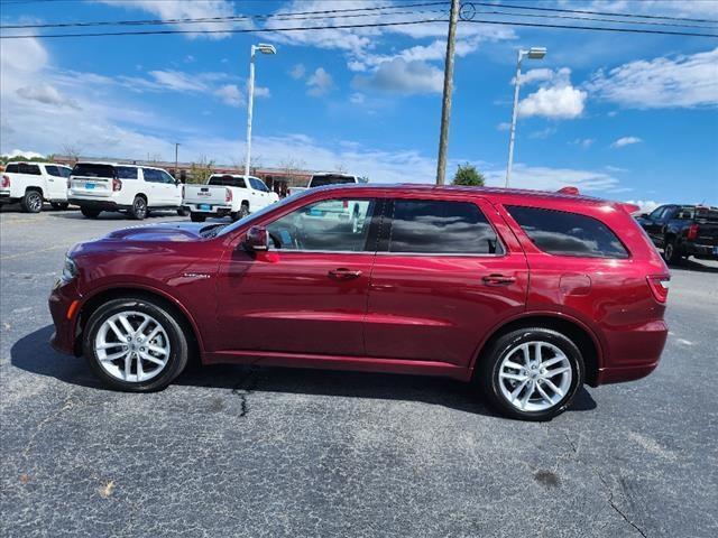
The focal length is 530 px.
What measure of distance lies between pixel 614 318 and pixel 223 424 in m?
2.80

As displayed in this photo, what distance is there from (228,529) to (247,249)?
191 cm

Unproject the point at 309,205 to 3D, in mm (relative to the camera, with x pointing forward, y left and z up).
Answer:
(3988, 377, 479)

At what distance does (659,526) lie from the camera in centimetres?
271

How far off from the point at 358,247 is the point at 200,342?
138cm

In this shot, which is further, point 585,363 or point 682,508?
point 585,363

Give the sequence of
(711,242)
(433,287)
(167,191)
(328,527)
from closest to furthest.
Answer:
(328,527) → (433,287) → (711,242) → (167,191)

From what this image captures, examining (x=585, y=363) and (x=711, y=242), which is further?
(x=711, y=242)

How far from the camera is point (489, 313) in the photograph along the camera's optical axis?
3.73 m

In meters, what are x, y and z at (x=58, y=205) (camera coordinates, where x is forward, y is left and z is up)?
(23.02, 13.08, 2.76)

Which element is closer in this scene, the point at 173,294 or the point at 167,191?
the point at 173,294

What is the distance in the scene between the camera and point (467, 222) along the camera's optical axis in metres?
3.88

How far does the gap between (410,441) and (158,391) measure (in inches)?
76.7

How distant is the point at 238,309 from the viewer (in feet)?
12.6

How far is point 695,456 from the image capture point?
3.46 m

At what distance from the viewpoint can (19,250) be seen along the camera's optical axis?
1061 cm

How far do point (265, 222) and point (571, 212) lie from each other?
227cm

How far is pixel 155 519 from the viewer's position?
256 centimetres

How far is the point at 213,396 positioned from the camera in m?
3.99

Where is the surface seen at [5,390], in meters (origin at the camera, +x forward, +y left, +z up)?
(3.89, 2.61, -0.90)

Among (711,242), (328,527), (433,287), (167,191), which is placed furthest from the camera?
(167,191)

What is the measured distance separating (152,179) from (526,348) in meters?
19.3

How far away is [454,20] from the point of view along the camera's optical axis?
14719 mm
